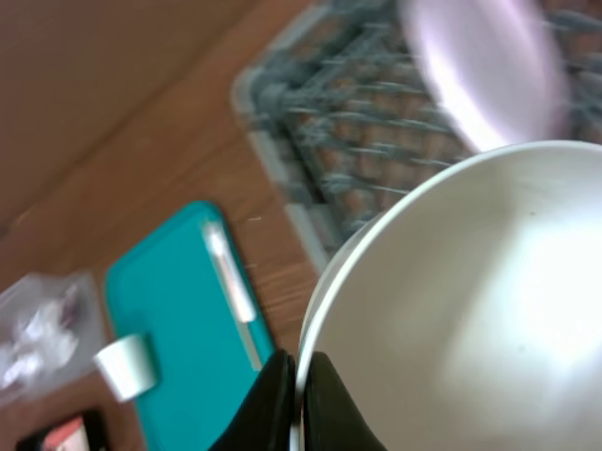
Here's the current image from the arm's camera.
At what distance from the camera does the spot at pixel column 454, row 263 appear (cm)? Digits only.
13.8
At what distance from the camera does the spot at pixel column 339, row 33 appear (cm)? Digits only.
43.6
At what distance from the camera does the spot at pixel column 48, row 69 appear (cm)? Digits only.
57.5
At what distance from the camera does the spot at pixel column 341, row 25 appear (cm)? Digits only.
42.8
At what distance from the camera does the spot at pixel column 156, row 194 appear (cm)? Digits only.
69.4
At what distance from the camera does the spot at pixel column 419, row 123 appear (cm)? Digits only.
45.8
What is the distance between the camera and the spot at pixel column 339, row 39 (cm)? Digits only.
44.5
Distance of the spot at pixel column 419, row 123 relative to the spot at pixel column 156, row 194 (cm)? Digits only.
45.3
